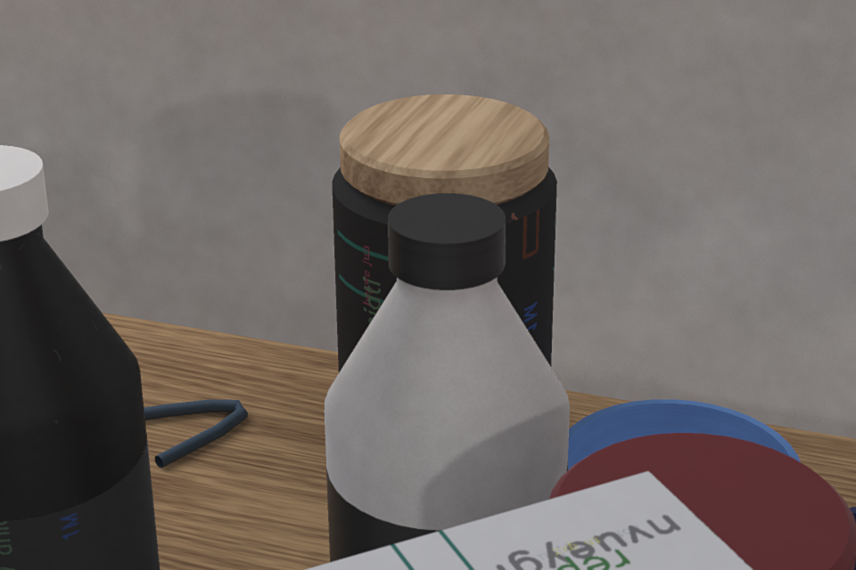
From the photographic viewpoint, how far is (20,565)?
0.431 metres

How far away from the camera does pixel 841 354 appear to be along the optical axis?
0.874 m

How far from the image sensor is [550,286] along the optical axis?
0.625 metres

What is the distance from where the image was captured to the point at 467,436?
1.415 ft

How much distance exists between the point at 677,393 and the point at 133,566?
1.668 feet

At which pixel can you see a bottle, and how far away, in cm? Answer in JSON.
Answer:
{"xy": [440, 390], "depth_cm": 43.1}

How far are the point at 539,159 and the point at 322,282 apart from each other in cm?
37.9

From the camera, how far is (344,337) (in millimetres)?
630

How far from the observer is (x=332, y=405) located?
453 millimetres

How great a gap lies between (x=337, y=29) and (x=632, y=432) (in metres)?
0.325

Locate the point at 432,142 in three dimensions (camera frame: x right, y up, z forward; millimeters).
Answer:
(2, 50, 600)

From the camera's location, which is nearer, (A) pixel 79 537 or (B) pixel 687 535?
(B) pixel 687 535

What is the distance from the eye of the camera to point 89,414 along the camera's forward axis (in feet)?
1.396

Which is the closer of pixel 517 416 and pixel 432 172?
pixel 517 416

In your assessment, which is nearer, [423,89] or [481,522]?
[481,522]

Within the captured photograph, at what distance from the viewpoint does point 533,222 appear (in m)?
0.598

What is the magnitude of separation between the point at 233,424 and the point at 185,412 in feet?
0.075

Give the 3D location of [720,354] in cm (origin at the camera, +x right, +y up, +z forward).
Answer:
(15.4, -3.7, 89.7)
